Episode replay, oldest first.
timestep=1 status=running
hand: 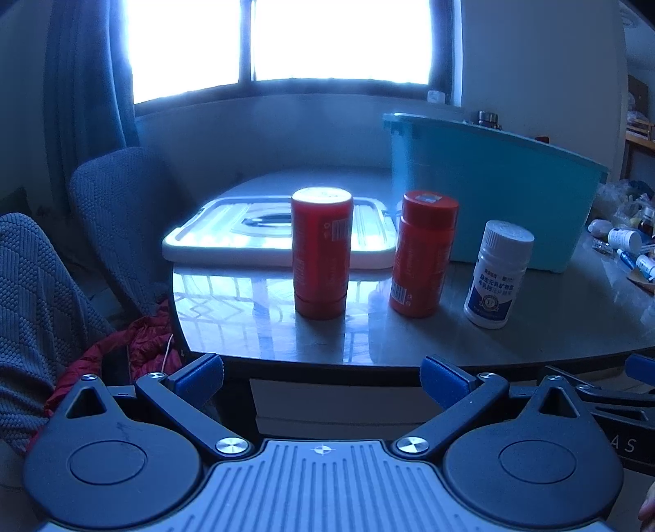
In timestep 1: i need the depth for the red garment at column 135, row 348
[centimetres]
56.1cm
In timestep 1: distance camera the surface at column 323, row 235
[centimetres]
22.6cm
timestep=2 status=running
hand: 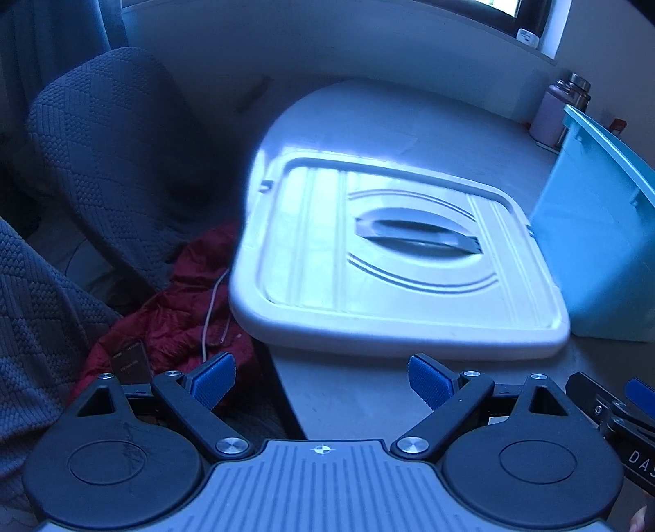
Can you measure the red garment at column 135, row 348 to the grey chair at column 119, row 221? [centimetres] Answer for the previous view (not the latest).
36.6cm
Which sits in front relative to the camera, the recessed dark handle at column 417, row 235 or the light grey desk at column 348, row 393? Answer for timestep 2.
the light grey desk
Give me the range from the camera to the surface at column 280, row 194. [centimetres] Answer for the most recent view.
28.4cm
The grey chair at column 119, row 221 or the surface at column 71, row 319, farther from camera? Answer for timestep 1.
the grey chair at column 119, row 221
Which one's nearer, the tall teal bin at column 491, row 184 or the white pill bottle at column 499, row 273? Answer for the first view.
the white pill bottle
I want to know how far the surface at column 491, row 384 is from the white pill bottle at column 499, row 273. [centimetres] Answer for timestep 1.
17.5cm
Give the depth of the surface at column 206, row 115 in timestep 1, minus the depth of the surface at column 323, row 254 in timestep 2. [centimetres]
63.1cm
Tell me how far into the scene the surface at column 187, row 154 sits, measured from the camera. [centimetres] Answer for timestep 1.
94.3cm
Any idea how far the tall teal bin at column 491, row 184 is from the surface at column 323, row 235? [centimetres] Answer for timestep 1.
21.1cm
